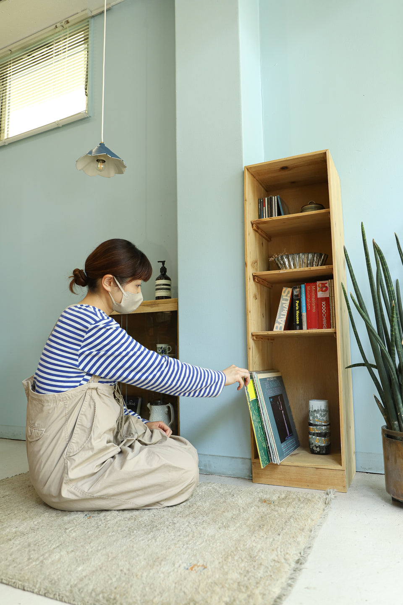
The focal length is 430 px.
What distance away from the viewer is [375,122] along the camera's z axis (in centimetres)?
216

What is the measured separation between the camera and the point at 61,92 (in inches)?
134

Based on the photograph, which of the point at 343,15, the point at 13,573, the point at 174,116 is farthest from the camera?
the point at 174,116

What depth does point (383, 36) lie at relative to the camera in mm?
2209

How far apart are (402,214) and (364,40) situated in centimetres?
97

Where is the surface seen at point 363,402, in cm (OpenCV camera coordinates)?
(78, 48, 207)

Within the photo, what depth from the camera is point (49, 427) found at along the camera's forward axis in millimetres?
1503

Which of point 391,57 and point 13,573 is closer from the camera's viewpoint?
point 13,573

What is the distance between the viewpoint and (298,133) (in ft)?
7.76

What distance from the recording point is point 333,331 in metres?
1.78

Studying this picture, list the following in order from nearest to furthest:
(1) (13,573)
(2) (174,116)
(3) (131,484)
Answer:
(1) (13,573)
(3) (131,484)
(2) (174,116)

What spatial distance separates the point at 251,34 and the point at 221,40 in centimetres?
28

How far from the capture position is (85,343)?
4.98ft

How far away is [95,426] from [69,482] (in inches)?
7.7

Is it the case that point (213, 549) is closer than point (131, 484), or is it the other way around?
point (213, 549)

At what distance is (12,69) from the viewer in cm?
372

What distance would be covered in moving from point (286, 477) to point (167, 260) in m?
1.48

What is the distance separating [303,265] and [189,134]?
3.13 ft

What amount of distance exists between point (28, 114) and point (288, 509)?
3555 millimetres

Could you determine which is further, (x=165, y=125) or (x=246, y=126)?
(x=165, y=125)

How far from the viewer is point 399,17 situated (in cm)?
219

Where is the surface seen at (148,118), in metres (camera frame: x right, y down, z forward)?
(-0.36, -1.25, 2.92)

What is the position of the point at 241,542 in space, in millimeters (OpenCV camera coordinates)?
(112, 680, 1213)
